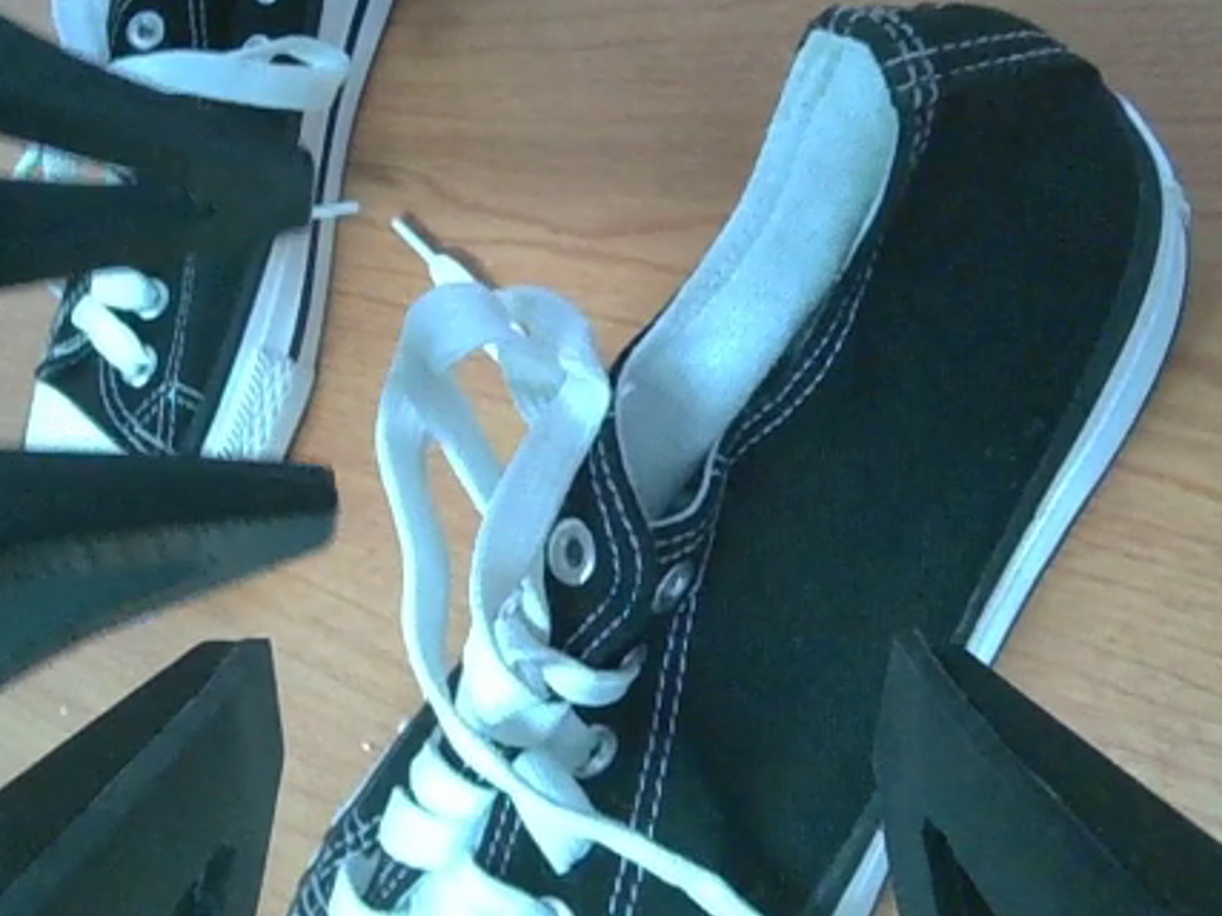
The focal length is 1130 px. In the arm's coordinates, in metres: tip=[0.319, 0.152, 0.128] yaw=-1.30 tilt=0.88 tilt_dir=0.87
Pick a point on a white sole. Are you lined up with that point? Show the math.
White sole: pixel (1151, 333)
Spot straight below the gripper: (978, 642)
Error right in the picture ≈ 0.035 m
Error up in the picture ≈ 0.046 m
Picture right, in the arm's axes = (cos(yaw), sin(yaw)) = (cos(-1.30), sin(-1.30)) = (0.267, -0.964)
Picture up, in the arm's axes = (-sin(yaw), cos(yaw)) = (0.964, 0.267)
Move = error right * picture right + error up * picture up = 0.035 * (0.267, -0.964) + 0.046 * (0.964, 0.267) = (0.054, -0.021) m
Target = tip + move = (0.319, 0.152) + (0.054, -0.021) = (0.373, 0.131) m
Length of the move = sqrt(0.054^2 + (-0.021)^2) = 0.058 m
Lined up (within 0.02 m)? 0.058 >= 0.02, so no
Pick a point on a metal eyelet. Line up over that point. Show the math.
Metal eyelet: pixel (573, 548)
Spot straight below the gripper: (978, 642)
Error right in the picture ≈ -0.042 m
Error up in the picture ≈ 0.015 m
Picture right, in the arm's axes = (cos(yaw), sin(yaw)) = (cos(-1.30), sin(-1.30)) = (0.267, -0.964)
Picture up, in the arm's axes = (-sin(yaw), cos(yaw)) = (0.964, 0.267)
Move = error right * picture right + error up * picture up = -0.042 * (0.267, -0.964) + 0.015 * (0.964, 0.267) = (0.003, 0.044) m
Target = tip + move = (0.319, 0.152) + (0.003, 0.044) = (0.322, 0.196) m
Length of the move = sqrt(0.003^2 + 0.044^2) = 0.044 m
Already lined up (within 0.02 m)? 0.044 >= 0.02, so no
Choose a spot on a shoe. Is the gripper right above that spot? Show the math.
Shoe: pixel (184, 353)
Spot straight below the gripper: (978, 642)
Error right in the picture ≈ -0.175 m
Error up in the picture ≈ 0.062 m
Picture right, in the arm's axes = (cos(yaw), sin(yaw)) = (cos(-1.30), sin(-1.30)) = (0.267, -0.964)
Picture up, in the arm's axes = (-sin(yaw), cos(yaw)) = (0.964, 0.267)
Move = error right * picture right + error up * picture up = -0.175 * (0.267, -0.964) + 0.062 * (0.964, 0.267) = (0.013, 0.185) m
Target = tip + move = (0.319, 0.152) + (0.013, 0.185) = (0.332, 0.337) m
Length of the move = sqrt(0.013^2 + 0.185^2) = 0.185 m
Lined up (within 0.02 m)? 0.185 >= 0.02, so no
